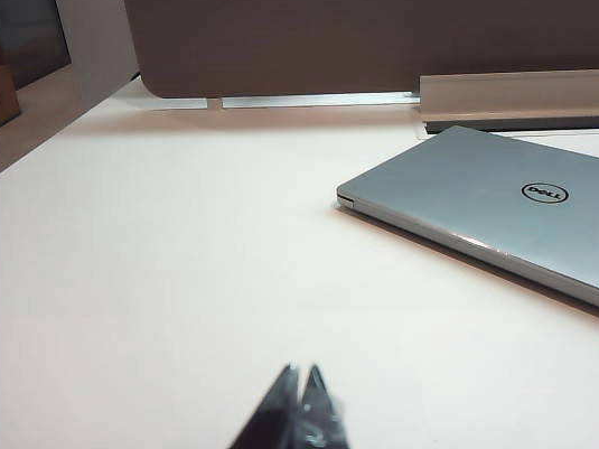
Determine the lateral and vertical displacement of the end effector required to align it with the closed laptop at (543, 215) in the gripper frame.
Move 7 inches to the right and 6 inches down.
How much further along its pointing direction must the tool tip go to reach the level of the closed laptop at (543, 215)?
Roughly 12 inches ahead of the tips.
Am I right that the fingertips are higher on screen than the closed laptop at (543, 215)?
No.
